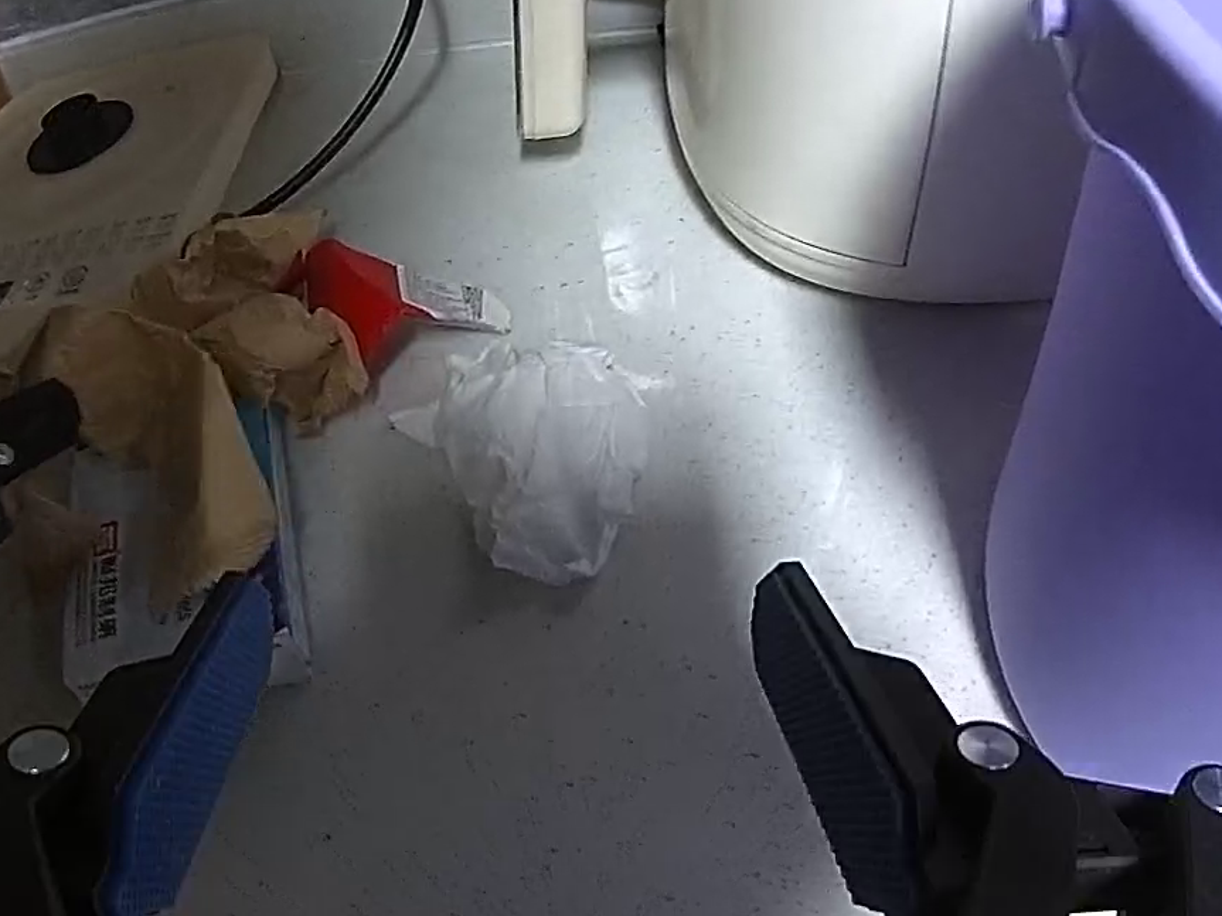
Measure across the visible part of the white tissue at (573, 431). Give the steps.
Physical size: about 6.0 cm
Endpoints: (471, 506), (645, 379)
Size in the image = sqrt((645 - 471)^2 + (506 - 379)^2) = 215 px
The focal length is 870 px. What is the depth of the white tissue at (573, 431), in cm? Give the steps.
Depth = focal length * physical size / size in the image = 870 * 6.0 / 215 = 24.3 cm
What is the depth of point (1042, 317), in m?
0.260
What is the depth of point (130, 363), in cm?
21.8
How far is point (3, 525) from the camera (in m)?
0.138
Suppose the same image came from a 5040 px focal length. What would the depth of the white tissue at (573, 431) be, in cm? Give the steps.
Depth = focal length * physical size / size in the image = 5040 * 6.0 / 215 = 140.7 cm
